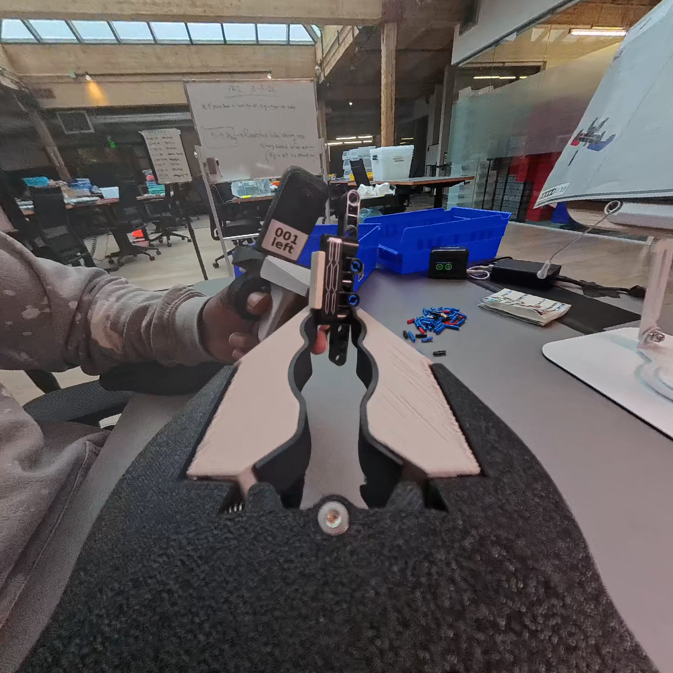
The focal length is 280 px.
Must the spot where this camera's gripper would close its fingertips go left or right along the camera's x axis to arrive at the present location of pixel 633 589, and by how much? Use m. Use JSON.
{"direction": "right", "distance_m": 0.163}

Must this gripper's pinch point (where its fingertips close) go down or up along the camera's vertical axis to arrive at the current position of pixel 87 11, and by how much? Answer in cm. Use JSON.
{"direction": "up", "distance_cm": 400.0}

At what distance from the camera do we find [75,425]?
32.1 centimetres

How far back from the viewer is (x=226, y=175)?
7.083 ft

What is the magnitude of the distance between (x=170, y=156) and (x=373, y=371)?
256.9 cm

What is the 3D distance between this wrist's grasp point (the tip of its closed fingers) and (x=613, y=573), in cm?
21.9

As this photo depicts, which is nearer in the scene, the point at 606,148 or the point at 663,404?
the point at 663,404

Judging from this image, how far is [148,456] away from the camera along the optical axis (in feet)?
0.217

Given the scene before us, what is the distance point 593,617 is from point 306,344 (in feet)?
0.292

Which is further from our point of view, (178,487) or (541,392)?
(541,392)

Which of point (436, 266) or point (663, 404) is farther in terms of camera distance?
point (436, 266)

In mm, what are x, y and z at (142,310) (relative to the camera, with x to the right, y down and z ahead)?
(-220, -29, 319)

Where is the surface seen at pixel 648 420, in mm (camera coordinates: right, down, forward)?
(273, 73, 247)

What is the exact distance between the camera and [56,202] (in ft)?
8.643

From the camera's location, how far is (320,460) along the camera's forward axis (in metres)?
0.241

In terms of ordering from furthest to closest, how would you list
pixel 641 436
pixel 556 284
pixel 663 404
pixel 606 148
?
pixel 556 284 > pixel 606 148 > pixel 663 404 > pixel 641 436

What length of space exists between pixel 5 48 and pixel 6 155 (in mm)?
1759

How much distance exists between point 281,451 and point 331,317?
0.075 meters

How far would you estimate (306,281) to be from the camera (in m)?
0.164

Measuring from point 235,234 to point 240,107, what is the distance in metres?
1.095

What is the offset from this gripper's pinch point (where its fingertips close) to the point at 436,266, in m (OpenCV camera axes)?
(0.209, -0.131, 0.439)

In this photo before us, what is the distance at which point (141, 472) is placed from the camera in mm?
63

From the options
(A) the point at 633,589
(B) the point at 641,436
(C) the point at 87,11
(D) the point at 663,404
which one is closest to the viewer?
(A) the point at 633,589

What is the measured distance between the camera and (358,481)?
0.223 m

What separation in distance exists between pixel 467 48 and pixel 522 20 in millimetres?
1086

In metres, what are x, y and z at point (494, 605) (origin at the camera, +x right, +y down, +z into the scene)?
(0.023, 0.040, 0.042)

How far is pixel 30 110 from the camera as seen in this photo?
479.6 centimetres
